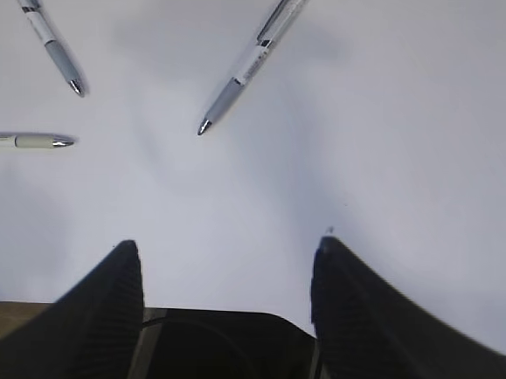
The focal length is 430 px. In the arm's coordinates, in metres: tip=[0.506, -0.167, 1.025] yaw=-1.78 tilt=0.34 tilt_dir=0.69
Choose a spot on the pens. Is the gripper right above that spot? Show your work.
Pens: at (3, 141)
Going straight down, the gripper lands at: (297, 132)
Offset right in the picture ≈ -0.267 m
Offset up in the picture ≈ -0.016 m
Picture right, in the arm's axes = (cos(yaw), sin(yaw)) = (cos(-1.78), sin(-1.78)) = (-0.208, -0.978)
Picture up, in the arm's axes = (-sin(yaw), cos(yaw)) = (0.978, -0.208)
Move = offset right × picture right + offset up × picture up = -0.267 × (-0.208, -0.978) + (-0.016) × (0.978, -0.208) = (0.040, 0.264) m
Goal = tip + move = (0.506, -0.167) + (0.040, 0.264) = (0.546, 0.097) m
Length of the move = √(0.040² + 0.264²) = 0.267 m
Lined up (within 0.02 m)? 0.267 ≥ 0.02, so no
